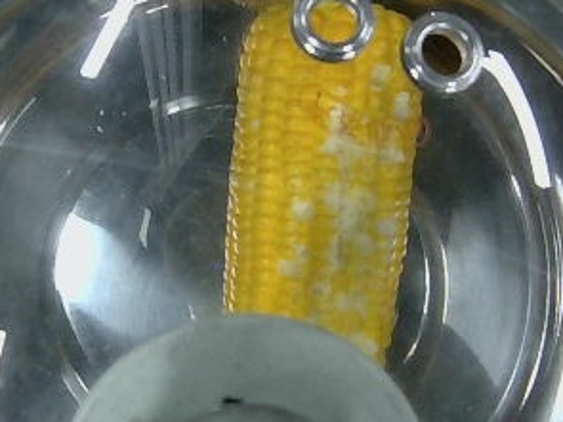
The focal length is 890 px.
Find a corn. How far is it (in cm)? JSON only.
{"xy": [323, 195], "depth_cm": 23.2}
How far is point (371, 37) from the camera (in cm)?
22.5
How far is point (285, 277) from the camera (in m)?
0.237
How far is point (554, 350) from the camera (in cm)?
25.0
